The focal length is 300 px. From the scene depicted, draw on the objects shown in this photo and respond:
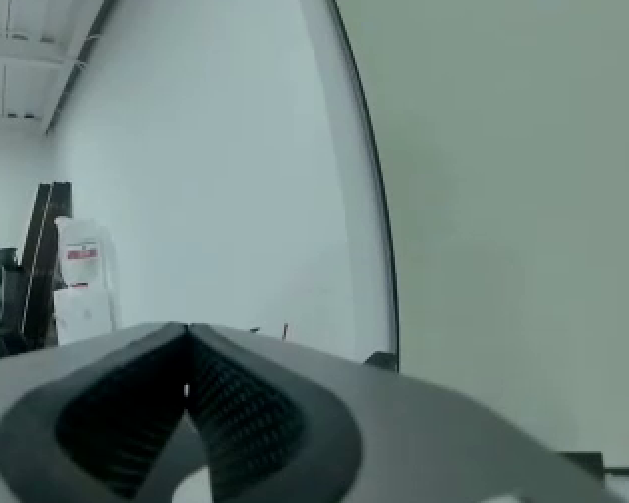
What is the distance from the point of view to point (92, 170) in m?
1.659

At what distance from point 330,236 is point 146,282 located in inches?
39.81

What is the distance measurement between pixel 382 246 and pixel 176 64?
977 mm

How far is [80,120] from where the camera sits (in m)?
1.790

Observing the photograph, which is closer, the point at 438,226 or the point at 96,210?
the point at 438,226

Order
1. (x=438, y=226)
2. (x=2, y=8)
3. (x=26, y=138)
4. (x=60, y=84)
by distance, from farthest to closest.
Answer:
(x=26, y=138) > (x=60, y=84) > (x=2, y=8) > (x=438, y=226)

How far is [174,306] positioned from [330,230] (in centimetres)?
79.6

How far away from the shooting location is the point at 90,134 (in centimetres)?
163.4

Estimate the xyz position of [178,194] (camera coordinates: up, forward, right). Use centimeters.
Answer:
(20.3, 103.5, -49.7)

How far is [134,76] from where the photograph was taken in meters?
1.141

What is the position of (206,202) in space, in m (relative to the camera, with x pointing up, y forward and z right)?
(0.155, 0.943, -0.346)

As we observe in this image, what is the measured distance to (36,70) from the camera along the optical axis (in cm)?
168.3

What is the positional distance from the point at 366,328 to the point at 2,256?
234.3cm

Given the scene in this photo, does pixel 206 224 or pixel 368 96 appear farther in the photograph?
pixel 206 224

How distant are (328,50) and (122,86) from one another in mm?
1278

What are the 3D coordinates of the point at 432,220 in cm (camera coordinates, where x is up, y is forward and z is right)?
(6.2, 73.0, 27.1)

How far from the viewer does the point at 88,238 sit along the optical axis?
1518mm

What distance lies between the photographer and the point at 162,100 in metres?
1.017

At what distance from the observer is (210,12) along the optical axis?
778 millimetres

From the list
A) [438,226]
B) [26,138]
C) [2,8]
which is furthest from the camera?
[26,138]

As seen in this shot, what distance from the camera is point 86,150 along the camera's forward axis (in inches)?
67.59

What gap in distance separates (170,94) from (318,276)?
2.949 feet

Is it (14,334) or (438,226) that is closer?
(438,226)
